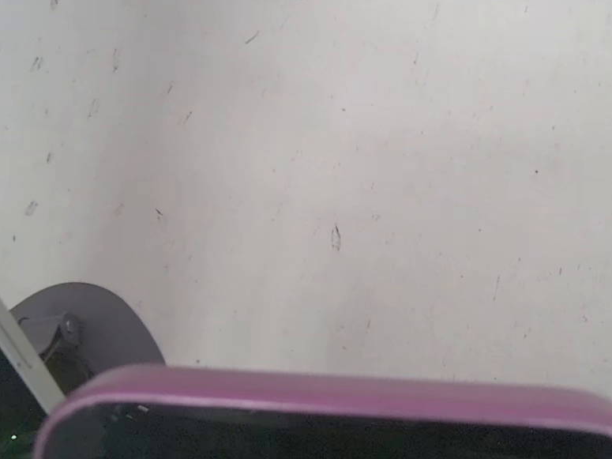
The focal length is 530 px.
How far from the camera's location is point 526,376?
0.614 feet

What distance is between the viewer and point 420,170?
22.5 centimetres

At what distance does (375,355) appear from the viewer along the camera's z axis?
7.73 inches

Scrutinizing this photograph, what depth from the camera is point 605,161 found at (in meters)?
0.218

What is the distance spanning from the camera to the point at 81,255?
227mm

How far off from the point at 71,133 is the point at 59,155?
0.011 meters

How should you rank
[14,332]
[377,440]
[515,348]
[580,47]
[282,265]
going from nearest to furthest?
[377,440] → [14,332] → [515,348] → [282,265] → [580,47]

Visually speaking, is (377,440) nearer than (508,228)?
Yes

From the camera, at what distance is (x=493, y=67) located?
0.791 ft

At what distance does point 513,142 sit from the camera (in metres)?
0.226

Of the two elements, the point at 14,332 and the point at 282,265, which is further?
the point at 282,265

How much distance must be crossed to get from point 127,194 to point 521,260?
0.544ft

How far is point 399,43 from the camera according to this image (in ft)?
0.824

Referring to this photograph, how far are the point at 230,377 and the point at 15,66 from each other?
0.258 metres

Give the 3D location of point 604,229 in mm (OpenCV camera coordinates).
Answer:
(118, 1, 207)

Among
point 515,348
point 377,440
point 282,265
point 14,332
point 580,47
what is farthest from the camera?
point 580,47

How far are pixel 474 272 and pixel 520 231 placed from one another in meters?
0.025

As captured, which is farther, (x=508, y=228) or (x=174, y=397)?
(x=508, y=228)

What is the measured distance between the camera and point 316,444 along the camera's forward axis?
0.057 meters

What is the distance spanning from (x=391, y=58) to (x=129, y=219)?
133 millimetres

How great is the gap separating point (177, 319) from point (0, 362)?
0.326 feet

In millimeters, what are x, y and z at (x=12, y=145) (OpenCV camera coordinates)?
(-131, -32, 254)

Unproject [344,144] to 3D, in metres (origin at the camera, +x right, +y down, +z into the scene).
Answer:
(0.018, -0.032, 0.234)
